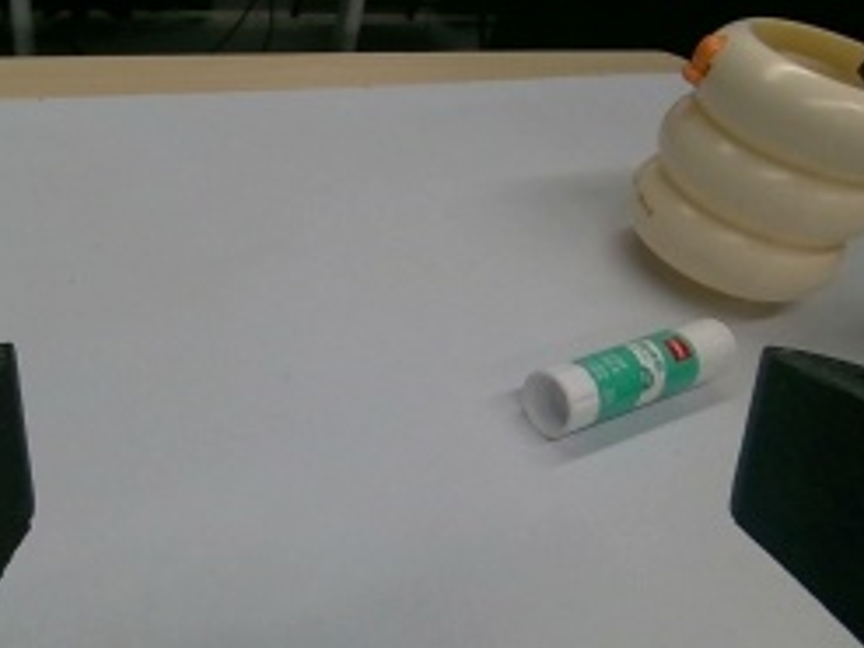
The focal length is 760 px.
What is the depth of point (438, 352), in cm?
31.0
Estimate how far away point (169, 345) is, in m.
0.283
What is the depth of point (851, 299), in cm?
40.3
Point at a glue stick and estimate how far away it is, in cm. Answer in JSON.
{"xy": [627, 376], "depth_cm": 28.4}
